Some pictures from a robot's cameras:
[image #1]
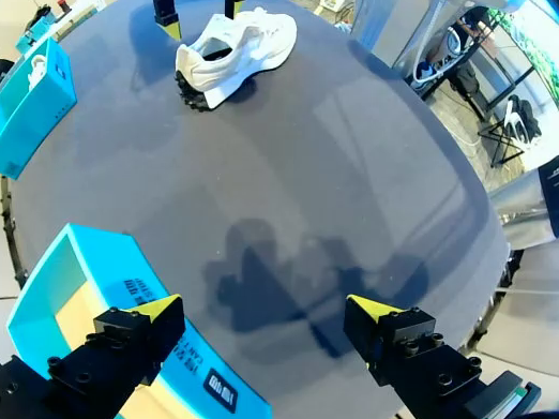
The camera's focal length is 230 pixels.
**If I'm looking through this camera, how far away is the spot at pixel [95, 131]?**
That's 33.3 centimeters.

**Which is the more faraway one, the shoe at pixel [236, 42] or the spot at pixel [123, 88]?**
The spot at pixel [123, 88] lies farther out.

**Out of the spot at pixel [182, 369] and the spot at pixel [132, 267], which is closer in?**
Going with the spot at pixel [182, 369].

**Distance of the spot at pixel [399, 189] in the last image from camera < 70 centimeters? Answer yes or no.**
yes

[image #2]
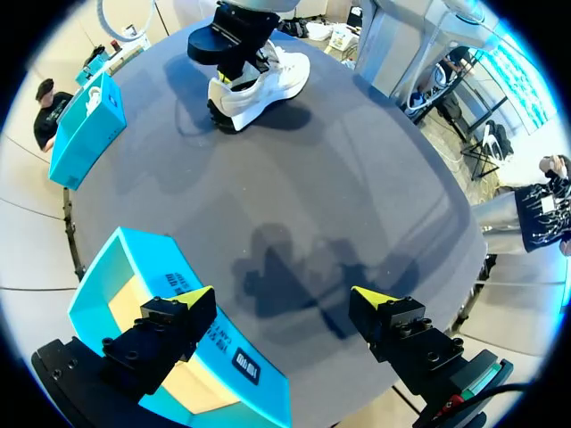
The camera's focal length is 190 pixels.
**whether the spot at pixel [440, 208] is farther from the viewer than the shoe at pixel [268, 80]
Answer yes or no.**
yes

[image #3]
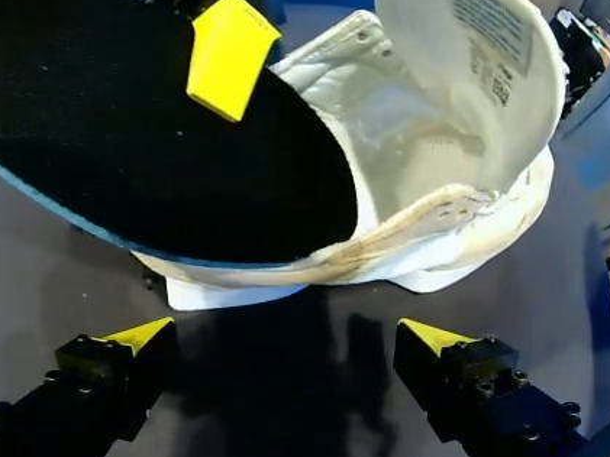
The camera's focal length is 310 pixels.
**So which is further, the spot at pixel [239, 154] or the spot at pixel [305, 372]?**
The spot at pixel [305, 372] is the more distant one.

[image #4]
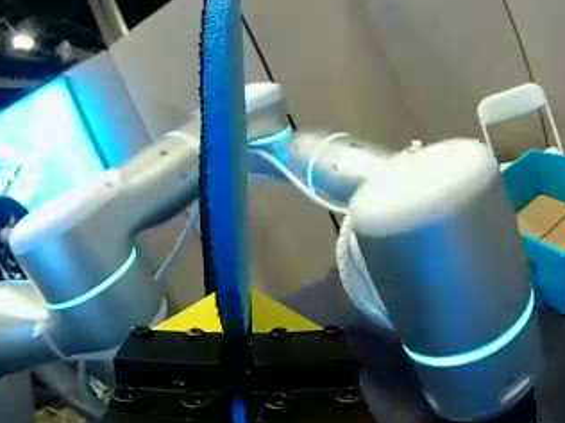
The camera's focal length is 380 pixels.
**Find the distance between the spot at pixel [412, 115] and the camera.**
Estimated at 200.7 centimeters.

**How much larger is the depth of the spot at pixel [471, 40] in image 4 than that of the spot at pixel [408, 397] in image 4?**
Approximately 116.0 centimeters.

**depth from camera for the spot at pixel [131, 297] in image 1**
Its depth is about 20.2 centimeters.

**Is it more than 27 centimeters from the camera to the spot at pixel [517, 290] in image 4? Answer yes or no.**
no

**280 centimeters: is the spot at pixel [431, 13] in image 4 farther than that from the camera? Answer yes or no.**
no

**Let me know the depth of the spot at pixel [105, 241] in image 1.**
That's 22.1 centimeters.

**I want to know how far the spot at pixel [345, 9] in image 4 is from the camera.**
About 175.8 centimeters.

